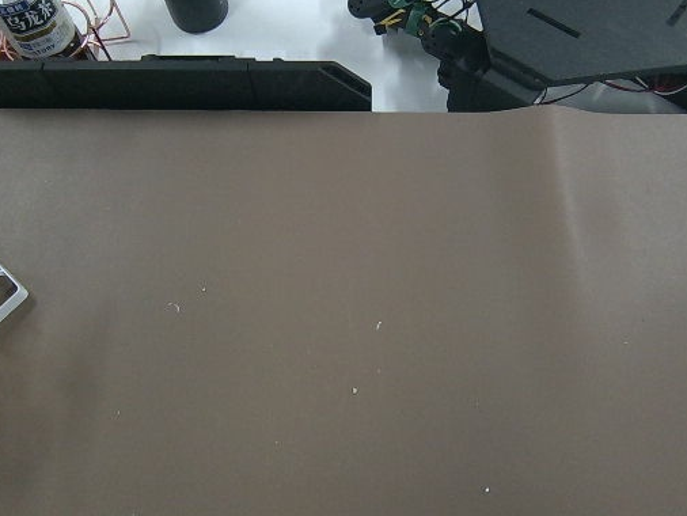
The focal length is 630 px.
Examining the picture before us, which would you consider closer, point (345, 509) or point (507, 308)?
point (345, 509)

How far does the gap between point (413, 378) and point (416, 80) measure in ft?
1.20

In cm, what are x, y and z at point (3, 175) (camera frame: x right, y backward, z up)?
(-31.0, -57.2, 7.5)

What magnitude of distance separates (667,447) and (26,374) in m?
0.49

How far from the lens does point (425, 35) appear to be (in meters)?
0.66

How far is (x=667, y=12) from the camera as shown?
57.4 cm

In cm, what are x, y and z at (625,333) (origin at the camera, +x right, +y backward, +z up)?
(21.9, -49.3, -5.9)

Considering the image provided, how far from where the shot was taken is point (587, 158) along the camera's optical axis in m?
0.56

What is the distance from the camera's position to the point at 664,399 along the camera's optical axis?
1.551ft

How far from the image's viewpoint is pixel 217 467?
467mm

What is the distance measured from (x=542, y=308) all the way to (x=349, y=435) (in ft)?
0.60

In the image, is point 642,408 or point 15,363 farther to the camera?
point 15,363

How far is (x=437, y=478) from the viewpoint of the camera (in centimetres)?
45.8

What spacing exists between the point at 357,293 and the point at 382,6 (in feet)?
1.10

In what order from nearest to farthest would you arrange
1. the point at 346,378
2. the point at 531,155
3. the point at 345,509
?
the point at 345,509
the point at 346,378
the point at 531,155

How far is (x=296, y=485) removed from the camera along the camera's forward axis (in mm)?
460

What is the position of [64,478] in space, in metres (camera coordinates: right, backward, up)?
(-0.208, -0.468, -0.165)

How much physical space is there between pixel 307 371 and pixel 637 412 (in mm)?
249

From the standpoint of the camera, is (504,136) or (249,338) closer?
(249,338)

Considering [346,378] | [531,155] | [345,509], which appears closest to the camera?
[345,509]

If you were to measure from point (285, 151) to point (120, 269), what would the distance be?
6.97 inches

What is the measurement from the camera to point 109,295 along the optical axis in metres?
0.52

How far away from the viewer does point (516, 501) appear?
0.45m
